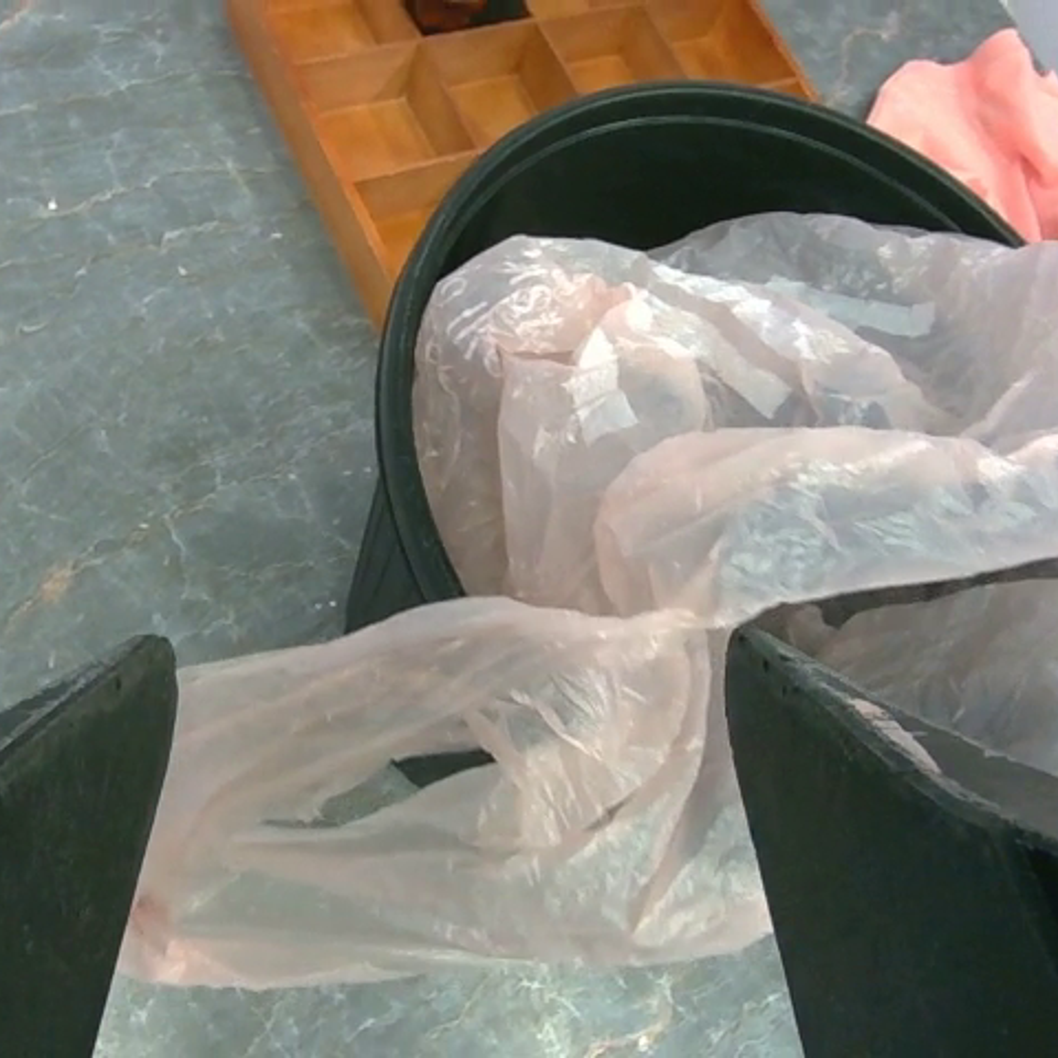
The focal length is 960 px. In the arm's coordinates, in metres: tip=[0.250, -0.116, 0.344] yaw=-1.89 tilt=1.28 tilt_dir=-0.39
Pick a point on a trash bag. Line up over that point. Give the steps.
Trash bag: pixel (913, 446)
Spot straight below the gripper: (414, 685)
Error right in the image ≈ 0.089 m
Error up in the image ≈ 0.043 m
Image right, in the arm's axes = (cos(yaw), sin(yaw)) = (cos(-1.89), sin(-1.89)) = (-0.314, -0.949)
Image up, in the arm's axes = (-sin(yaw), cos(yaw)) = (0.949, -0.314)
Move = error right * image right + error up * image up = 0.089 * (-0.314, -0.949) + 0.043 * (0.949, -0.314) = (0.013, -0.098) m
New position = tip + move = (0.250, -0.116) + (0.013, -0.098) = (0.263, -0.214) m
Length of the move = sqrt(0.013^2 + (-0.098)^2) = 0.099 m
Lined up before moving (within 0.02 m)? 0.099 >= 0.02, so no
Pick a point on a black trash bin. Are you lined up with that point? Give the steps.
Black trash bin: pixel (653, 159)
Spot straight below the gripper: (414, 685)
Error right in the image ≈ 0.085 m
Error up in the image ≈ 0.186 m
Image right, in the arm's axes = (cos(yaw), sin(yaw)) = (cos(-1.89), sin(-1.89)) = (-0.314, -0.949)
Image up, in the arm's axes = (-sin(yaw), cos(yaw)) = (0.949, -0.314)
Move = error right * image right + error up * image up = 0.085 * (-0.314, -0.949) + 0.186 * (0.949, -0.314) = (0.150, -0.139) m
New position = tip + move = (0.250, -0.116) + (0.150, -0.139) = (0.400, -0.255) m
Length of the move = sqrt(0.150^2 + (-0.139)^2) = 0.205 m
Lined up (within 0.02 m)? 0.205 >= 0.02, so no
